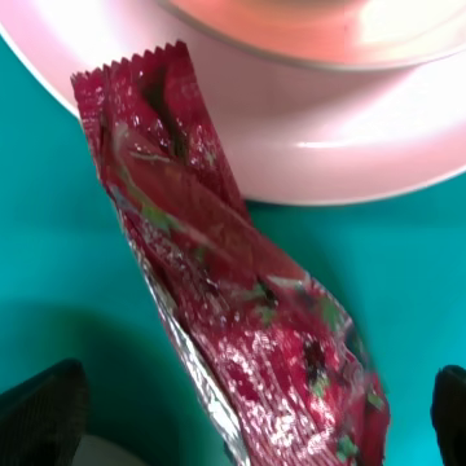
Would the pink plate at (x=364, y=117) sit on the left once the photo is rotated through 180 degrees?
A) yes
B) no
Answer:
A
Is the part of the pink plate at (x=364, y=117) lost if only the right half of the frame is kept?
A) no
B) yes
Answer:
A
